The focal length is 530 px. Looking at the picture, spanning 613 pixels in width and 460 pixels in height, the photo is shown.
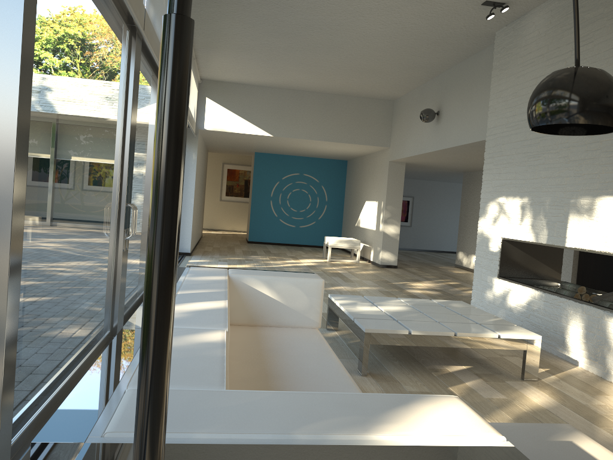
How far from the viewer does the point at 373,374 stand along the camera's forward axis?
343cm

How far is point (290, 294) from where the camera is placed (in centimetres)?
294

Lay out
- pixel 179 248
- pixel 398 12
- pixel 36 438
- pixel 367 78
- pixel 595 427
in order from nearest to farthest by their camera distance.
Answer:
pixel 36 438 → pixel 595 427 → pixel 398 12 → pixel 367 78 → pixel 179 248

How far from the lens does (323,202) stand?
13030 mm

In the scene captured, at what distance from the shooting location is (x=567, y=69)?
1.64 meters

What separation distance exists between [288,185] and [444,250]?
4929 mm

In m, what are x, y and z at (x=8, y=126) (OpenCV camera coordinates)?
(-0.90, -0.29, 1.59)

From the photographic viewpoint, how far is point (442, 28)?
18.7 ft

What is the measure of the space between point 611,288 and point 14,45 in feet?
26.2

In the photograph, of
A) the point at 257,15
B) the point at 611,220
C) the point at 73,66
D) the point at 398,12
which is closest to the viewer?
the point at 73,66

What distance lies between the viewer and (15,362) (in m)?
1.72

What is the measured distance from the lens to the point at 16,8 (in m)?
1.58

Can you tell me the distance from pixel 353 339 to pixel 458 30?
358cm

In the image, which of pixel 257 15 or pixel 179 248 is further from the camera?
pixel 179 248

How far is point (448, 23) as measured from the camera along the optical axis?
5.52 m

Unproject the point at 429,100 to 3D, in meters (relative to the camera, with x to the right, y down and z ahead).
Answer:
(1.83, -1.83, 7.90)

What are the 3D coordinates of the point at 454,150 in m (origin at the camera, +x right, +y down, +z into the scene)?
(2.04, -1.00, 7.33)

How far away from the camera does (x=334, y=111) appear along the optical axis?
9.48 meters

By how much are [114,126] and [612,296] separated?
3778 mm

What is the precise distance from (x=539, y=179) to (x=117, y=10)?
365 centimetres

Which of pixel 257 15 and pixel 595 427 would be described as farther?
pixel 257 15

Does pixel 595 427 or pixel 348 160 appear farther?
pixel 348 160

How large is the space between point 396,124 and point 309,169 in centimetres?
388
